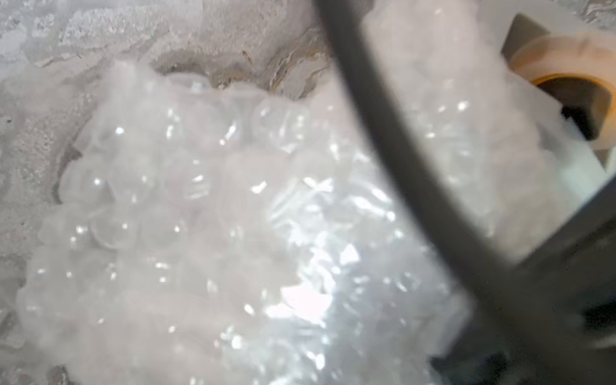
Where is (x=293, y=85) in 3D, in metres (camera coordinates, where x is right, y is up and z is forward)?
(-0.008, 0.044, 0.189)

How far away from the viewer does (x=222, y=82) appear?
17.9 centimetres

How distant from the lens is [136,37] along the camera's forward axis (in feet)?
0.561

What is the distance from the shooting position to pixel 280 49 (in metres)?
0.191

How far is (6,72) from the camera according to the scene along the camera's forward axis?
0.498 ft

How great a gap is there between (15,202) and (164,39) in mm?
85

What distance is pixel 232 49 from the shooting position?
0.183 meters

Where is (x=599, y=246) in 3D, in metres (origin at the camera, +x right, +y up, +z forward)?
(0.050, -0.009, 0.084)

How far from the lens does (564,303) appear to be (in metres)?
0.085

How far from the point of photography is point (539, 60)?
0.173 metres

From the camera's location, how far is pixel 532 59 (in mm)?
174

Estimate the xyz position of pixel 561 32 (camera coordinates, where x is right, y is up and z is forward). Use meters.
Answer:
(0.089, 0.054, 0.172)

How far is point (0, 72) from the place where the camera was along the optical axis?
151mm
